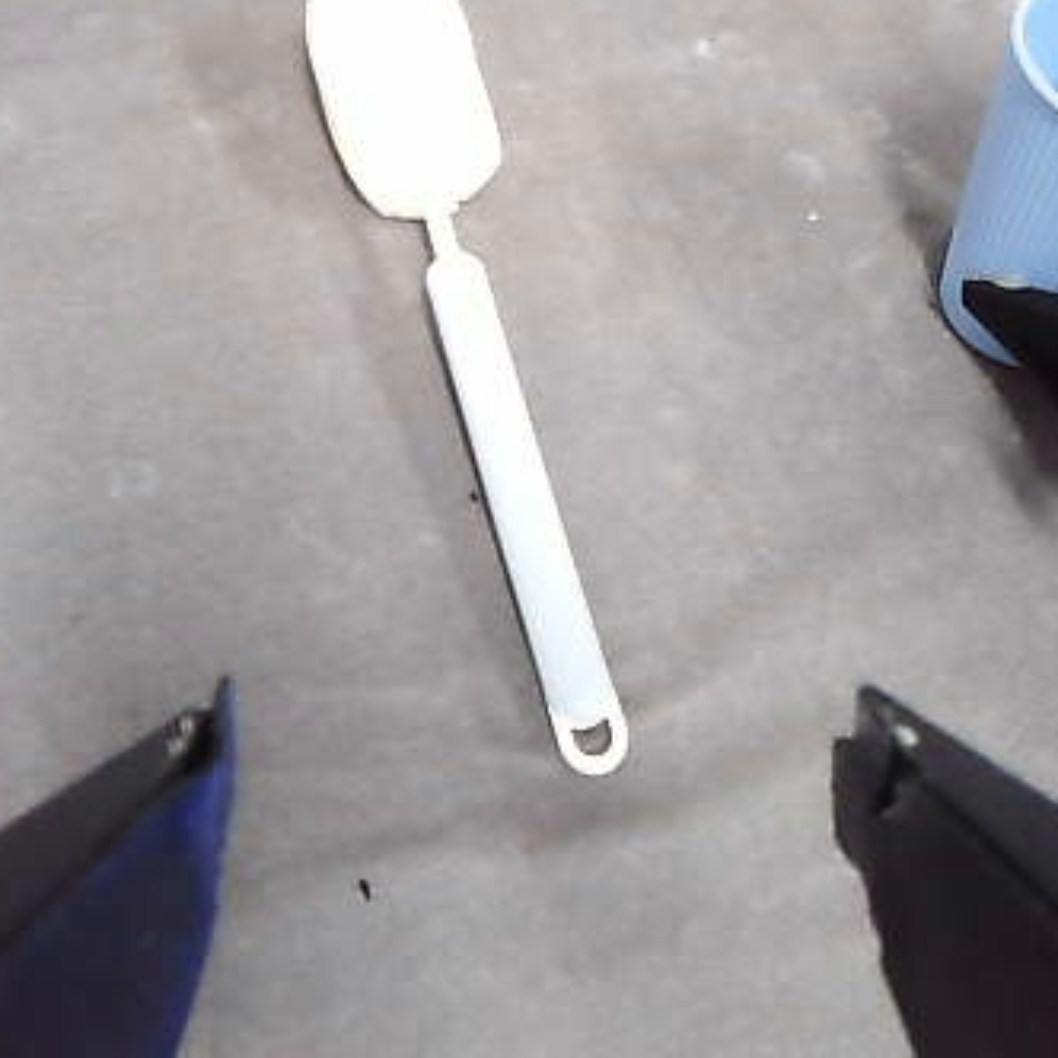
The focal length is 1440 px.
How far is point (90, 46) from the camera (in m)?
0.525
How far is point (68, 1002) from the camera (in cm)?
9.5
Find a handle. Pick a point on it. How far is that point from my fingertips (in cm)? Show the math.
Where the fingertips would meet: at (543, 741), depth ~ 13.3 cm
Handle: at (543, 575), depth ~ 40.6 cm
Ahead = object depth - fingertip depth = 40.6 - 13.3 = 27.3 cm
Right of the fingertips ~ 0.0 cm
Down from the fingertips ~ 0.9 cm
Distance = sqrt(ahead**2 + right**2 + down**2) = sqrt(27.3**2 + 0.0**2 + 0.9**2) = 27.3 cm
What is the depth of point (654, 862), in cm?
38.0
